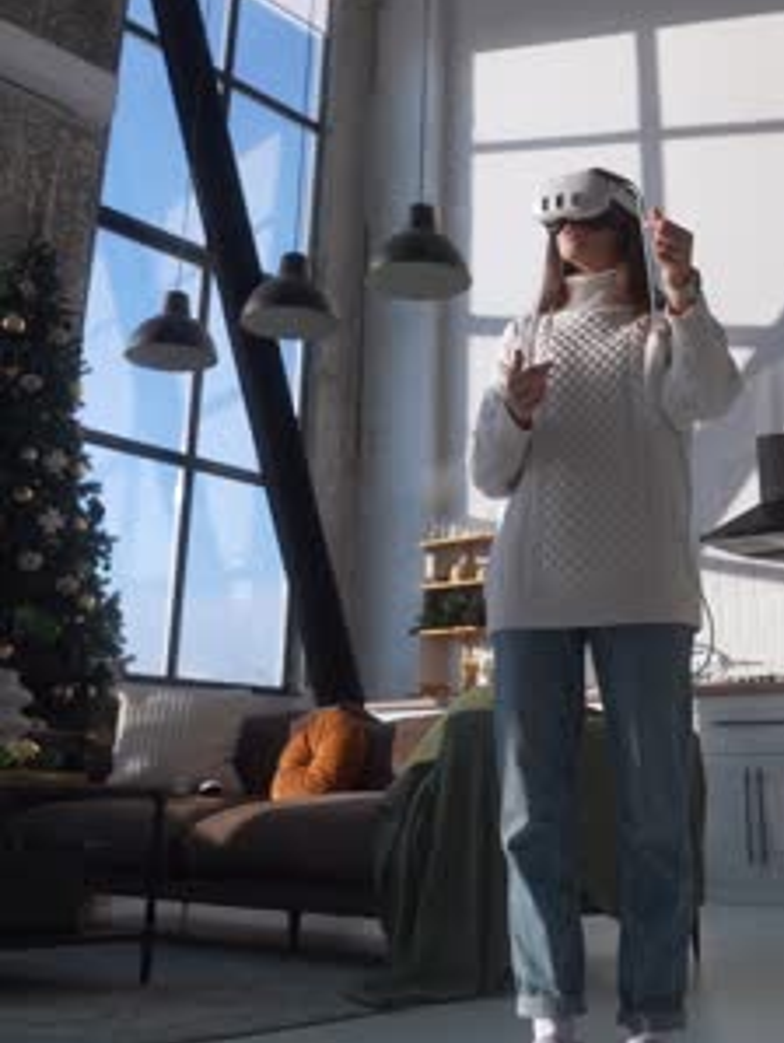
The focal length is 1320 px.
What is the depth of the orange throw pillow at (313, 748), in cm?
397.4
